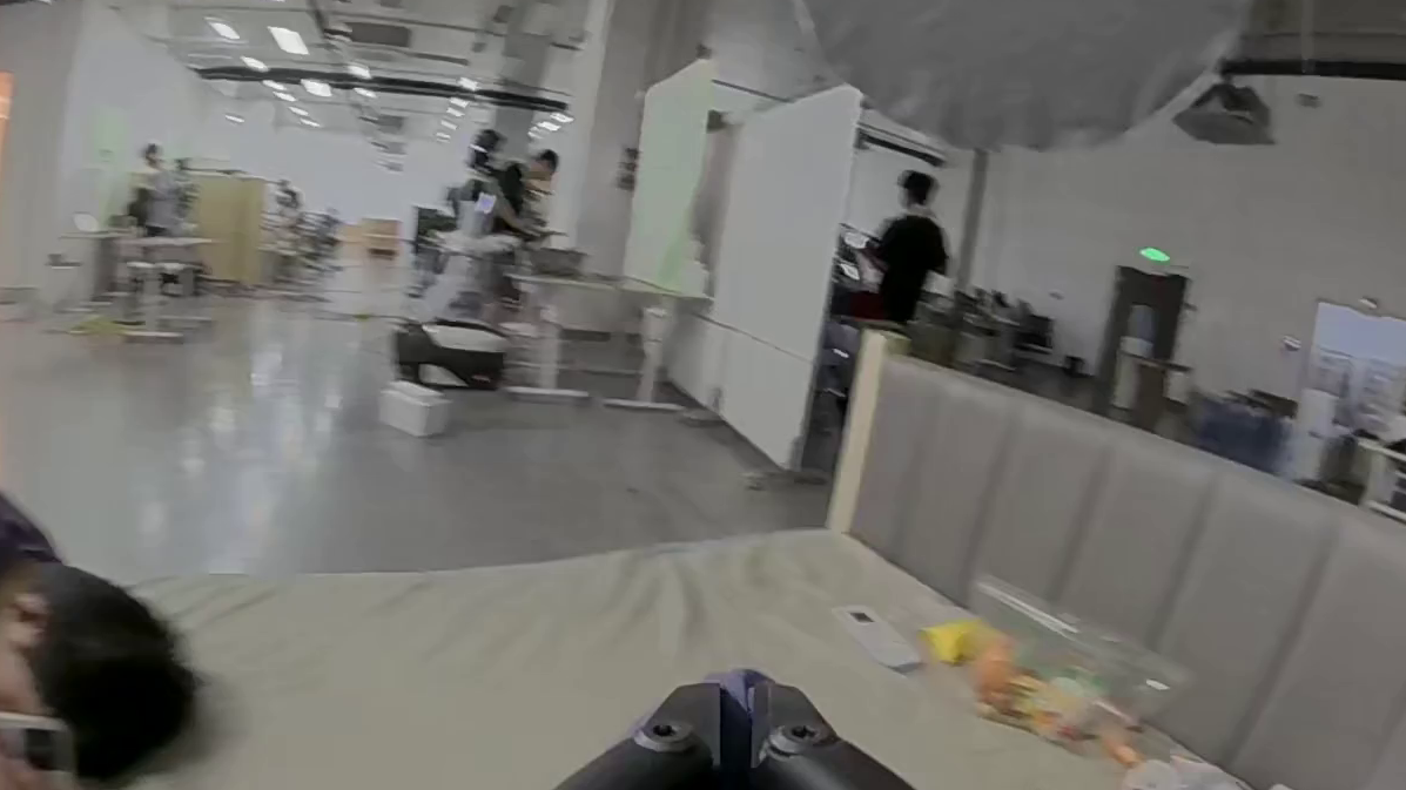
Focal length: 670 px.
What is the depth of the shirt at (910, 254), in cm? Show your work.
True span ≈ 57.4 cm
Endpoints: (905, 214), (917, 303)
Span in pixels = √((917 - 905)² + (303 - 214)²) = 90 px
Depth = focal length · true span / span in pixels = 670 · 57.4 / 90 = 427.3 cm
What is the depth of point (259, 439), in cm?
251.7
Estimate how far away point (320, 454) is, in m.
2.503
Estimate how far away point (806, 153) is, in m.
3.001
